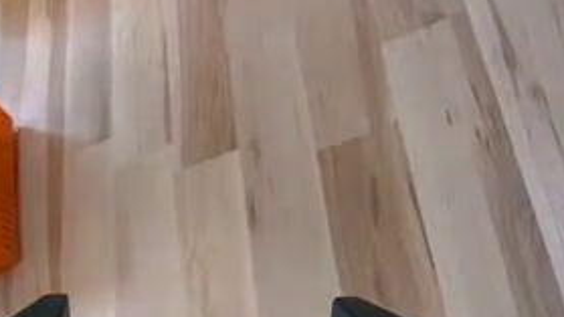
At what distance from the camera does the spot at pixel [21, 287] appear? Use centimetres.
41.0 centimetres
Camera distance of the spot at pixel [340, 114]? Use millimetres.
363 millimetres
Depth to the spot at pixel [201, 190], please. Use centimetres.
38.1 centimetres
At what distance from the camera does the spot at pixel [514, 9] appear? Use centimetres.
34.8 centimetres
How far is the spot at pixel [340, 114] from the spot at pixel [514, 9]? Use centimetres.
9.3 centimetres
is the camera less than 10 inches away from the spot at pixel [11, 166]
no
